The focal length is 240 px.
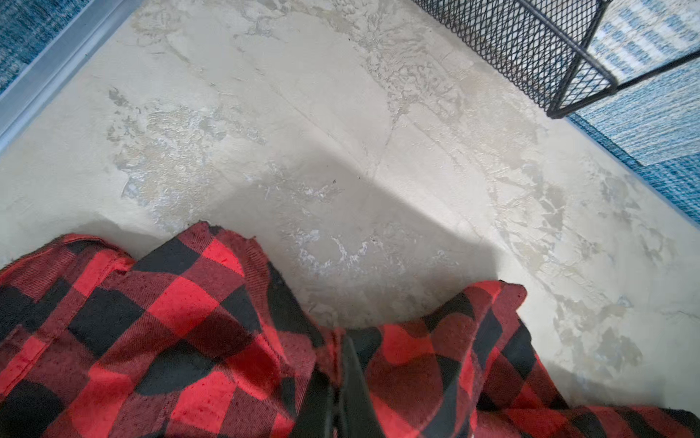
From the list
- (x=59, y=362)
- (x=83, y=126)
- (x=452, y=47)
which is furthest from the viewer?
(x=452, y=47)

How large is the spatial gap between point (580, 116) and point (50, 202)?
566 mm

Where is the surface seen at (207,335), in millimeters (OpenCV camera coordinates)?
(-102, 91, 193)

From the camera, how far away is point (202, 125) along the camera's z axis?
0.223 metres

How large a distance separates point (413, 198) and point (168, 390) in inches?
10.03

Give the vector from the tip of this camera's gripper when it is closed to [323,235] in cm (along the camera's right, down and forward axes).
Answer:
(-1.2, -3.0, 13.7)

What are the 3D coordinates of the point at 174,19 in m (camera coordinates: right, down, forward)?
(-0.151, -0.168, 0.228)

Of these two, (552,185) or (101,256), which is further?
(552,185)

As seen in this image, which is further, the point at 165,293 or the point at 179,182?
the point at 179,182

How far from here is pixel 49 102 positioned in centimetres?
20.4

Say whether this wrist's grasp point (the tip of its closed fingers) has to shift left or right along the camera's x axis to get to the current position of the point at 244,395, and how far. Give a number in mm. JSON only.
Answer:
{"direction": "left", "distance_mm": 70}

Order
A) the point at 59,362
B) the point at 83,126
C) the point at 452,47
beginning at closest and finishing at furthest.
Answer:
the point at 59,362
the point at 83,126
the point at 452,47

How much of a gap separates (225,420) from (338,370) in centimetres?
17.0

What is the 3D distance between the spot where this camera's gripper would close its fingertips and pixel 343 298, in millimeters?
137

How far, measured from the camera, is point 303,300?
0.728 ft

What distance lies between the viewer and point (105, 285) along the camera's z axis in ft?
0.600

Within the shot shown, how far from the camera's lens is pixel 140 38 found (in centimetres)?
22.1

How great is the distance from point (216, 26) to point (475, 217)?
0.317 meters

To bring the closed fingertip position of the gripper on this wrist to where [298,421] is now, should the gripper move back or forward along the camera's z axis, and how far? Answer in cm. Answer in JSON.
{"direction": "back", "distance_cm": 3.5}

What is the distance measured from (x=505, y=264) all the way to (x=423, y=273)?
0.097 meters

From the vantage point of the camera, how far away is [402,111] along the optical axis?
0.851 ft

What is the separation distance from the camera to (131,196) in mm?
207

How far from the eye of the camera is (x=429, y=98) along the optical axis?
0.876 feet

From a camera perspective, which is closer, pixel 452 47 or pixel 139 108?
pixel 139 108

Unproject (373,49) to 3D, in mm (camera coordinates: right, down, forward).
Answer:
(40, -163, 262)

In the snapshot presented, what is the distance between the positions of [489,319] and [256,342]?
0.676ft

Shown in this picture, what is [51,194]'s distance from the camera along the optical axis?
0.646ft
